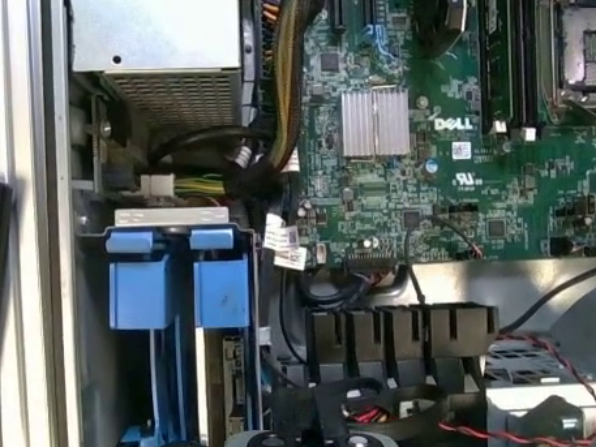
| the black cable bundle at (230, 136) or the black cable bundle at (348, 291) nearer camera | The black cable bundle at (230, 136). |
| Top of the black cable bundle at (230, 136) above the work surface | 10.2 cm. |
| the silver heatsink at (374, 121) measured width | 4.3 cm. |
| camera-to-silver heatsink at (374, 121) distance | 33.4 cm. |
